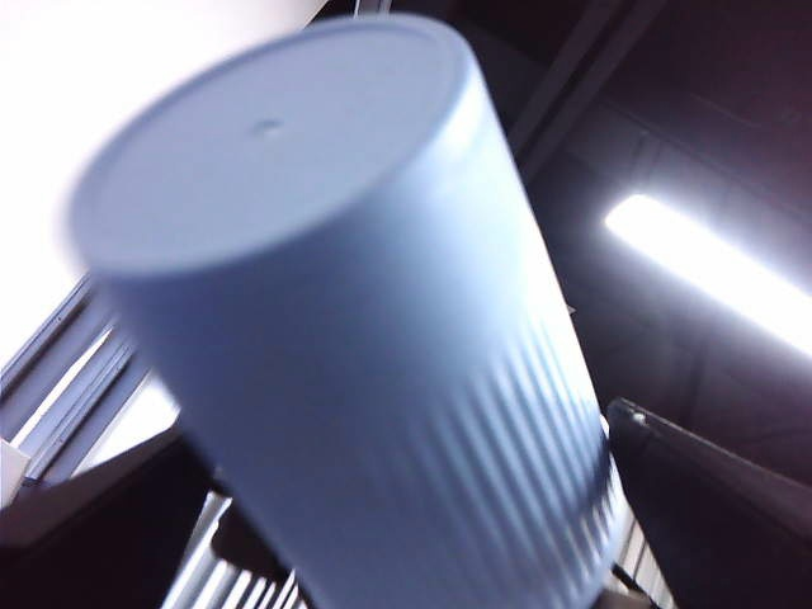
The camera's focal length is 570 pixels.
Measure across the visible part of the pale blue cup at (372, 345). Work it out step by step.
True span ≈ 6.3 cm
Edges: (183, 415), (555, 278)
Span in the image = √((555 - 183)² + (415 - 278)²) = 396 px
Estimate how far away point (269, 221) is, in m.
0.07
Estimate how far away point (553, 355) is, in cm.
9.5
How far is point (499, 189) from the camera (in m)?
0.08
